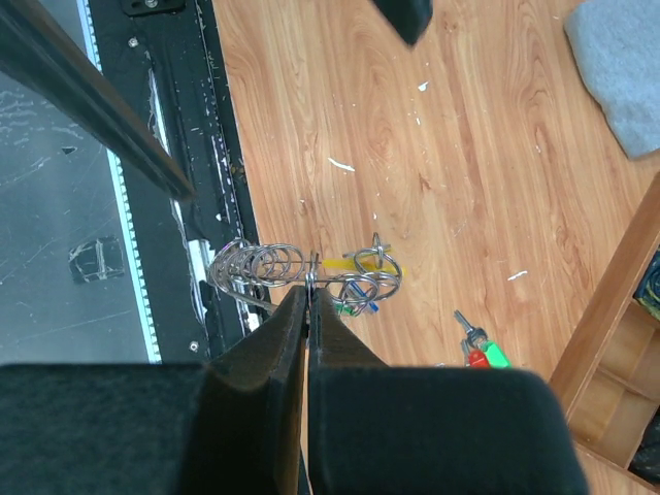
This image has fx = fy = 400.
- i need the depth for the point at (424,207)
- It's 18.7 inches away.
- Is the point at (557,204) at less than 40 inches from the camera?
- Yes.
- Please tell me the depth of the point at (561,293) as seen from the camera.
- 19.0 inches or so.
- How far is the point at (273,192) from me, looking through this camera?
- The depth is 18.2 inches.
